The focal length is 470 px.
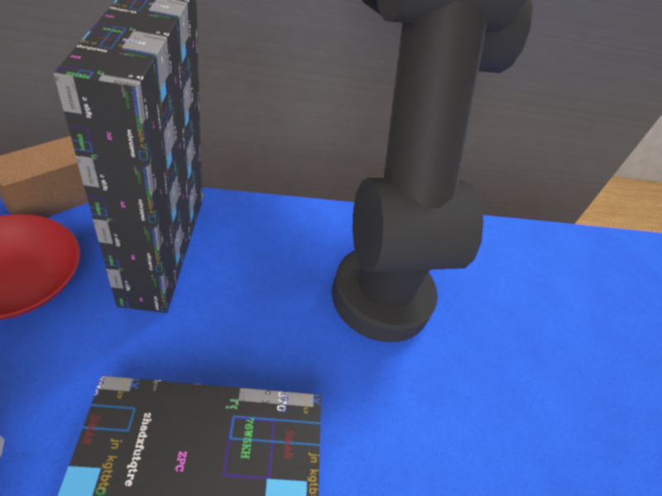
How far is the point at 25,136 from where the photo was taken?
0.944 meters

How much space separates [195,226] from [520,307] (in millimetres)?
436

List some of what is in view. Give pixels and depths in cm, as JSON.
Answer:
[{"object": "box", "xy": [138, 141], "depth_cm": 35.2}]

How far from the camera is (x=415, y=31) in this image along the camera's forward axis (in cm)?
40.0

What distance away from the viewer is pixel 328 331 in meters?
0.541

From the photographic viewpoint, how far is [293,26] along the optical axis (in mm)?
810

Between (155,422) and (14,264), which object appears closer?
(155,422)

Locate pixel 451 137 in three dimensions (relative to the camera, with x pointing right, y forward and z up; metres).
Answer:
(0.108, 0.422, 0.099)

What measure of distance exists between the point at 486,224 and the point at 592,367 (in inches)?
9.65

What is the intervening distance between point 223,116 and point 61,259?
49.7cm

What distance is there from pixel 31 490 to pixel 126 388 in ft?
0.336

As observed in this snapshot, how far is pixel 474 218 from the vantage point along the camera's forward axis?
453mm

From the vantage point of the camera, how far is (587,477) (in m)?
0.481

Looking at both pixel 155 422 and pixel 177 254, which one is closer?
pixel 155 422

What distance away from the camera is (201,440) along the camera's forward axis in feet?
1.326

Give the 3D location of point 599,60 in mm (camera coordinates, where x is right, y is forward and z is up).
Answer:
(504, 887, 352)

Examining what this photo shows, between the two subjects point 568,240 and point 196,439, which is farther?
point 568,240

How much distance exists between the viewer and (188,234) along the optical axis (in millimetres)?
574
